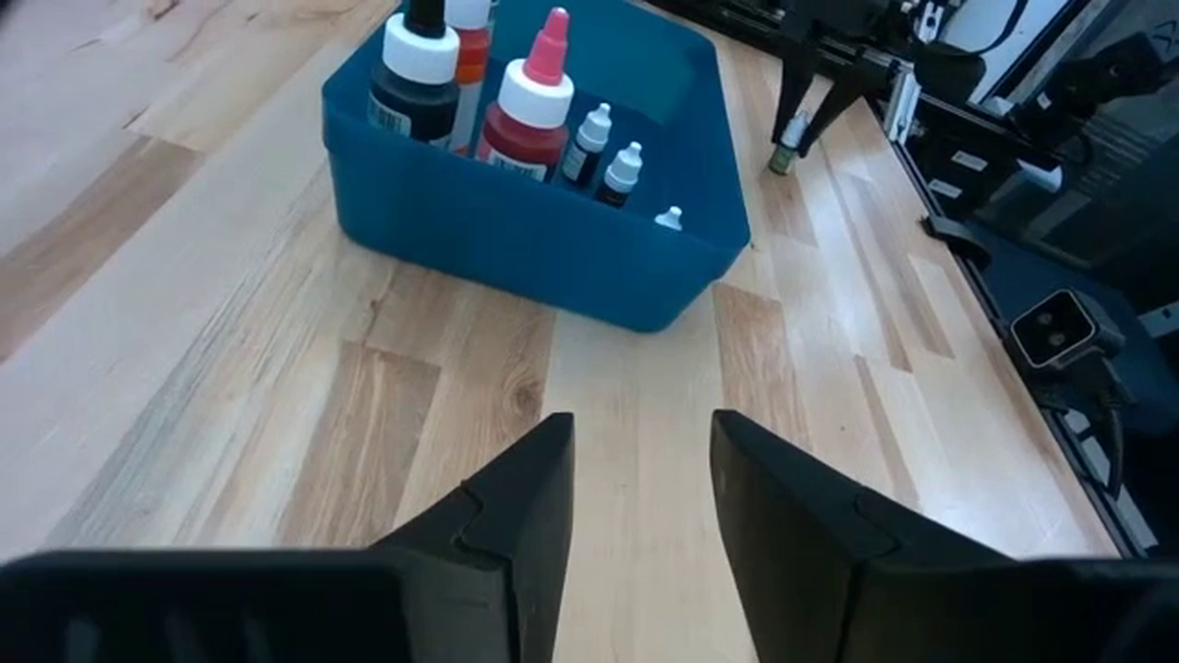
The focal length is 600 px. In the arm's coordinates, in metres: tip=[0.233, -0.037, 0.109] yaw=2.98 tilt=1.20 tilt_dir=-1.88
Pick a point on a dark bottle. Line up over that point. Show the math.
Dark bottle: at (415, 89)
Where the gripper would land: (492, 659)
Gap right in the picture ≈ -0.075 m
Gap up in the picture ≈ 0.165 m
Picture right, in the arm's axes = (cos(yaw), sin(yaw)) = (cos(2.98), sin(2.98)) = (-0.987, 0.161)
Picture up, in the arm's axes = (-sin(yaw), cos(yaw)) = (-0.161, -0.987)
Move = gap right × picture right + gap up × picture up = -0.075 × (-0.987, 0.161) + 0.165 × (-0.161, -0.987) = (0.047, -0.175) m
Goal = tip + move = (0.233, -0.037) + (0.047, -0.175) = (0.280, -0.212) m
Length of the move = √(0.047² + (-0.175)²) = 0.181 m
Lined up to begin with (within 0.02 m)? 0.181 ≥ 0.02, so no
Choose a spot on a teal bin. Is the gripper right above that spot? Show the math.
Teal bin: at (518, 232)
Where the gripper would land: (492, 659)
Gap right in the picture ≈ -0.020 m (as if seen from straight overhead; perspective puts the point's pixel right of the landing spot)
Gap up in the picture ≈ 0.155 m
Picture right, in the arm's axes = (cos(yaw), sin(yaw)) = (cos(2.98), sin(2.98)) = (-0.987, 0.161)
Picture up, in the arm's axes = (-sin(yaw), cos(yaw)) = (-0.161, -0.987)
Move = gap right × picture right + gap up × picture up = -0.020 × (-0.987, 0.161) + 0.155 × (-0.161, -0.987) = (-0.005, -0.156) m
Goal = tip + move = (0.233, -0.037) + (-0.005, -0.156) = (0.228, -0.193) m
Length of the move = √((-0.005)² + (-0.156)²) = 0.156 m
Lined up (within 0.02 m)? 0.156 ≥ 0.02, so no
